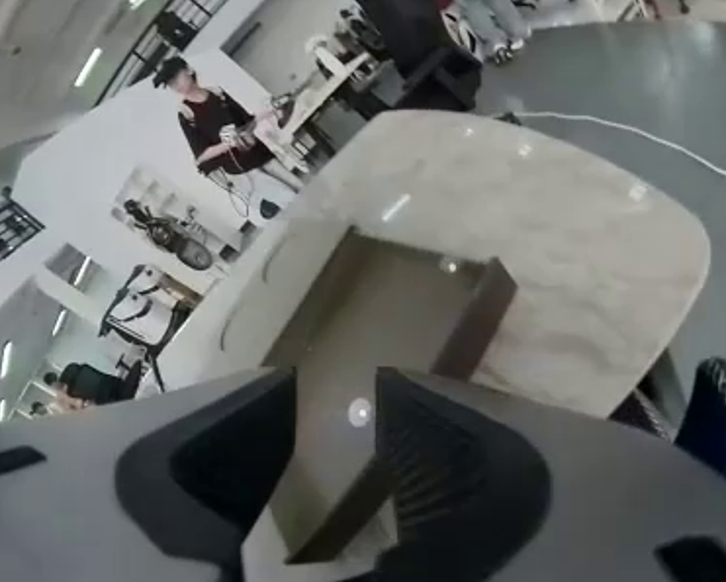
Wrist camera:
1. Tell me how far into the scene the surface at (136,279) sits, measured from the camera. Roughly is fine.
Approximately 139 inches.
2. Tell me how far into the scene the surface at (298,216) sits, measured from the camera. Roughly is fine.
Approximately 22 inches.
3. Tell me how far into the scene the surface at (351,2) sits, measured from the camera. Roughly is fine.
Approximately 155 inches.
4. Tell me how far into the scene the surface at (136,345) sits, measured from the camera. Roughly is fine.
Approximately 128 inches.
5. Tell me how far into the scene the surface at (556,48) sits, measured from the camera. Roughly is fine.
Approximately 49 inches.
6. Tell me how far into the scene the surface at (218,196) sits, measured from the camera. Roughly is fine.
Approximately 146 inches.
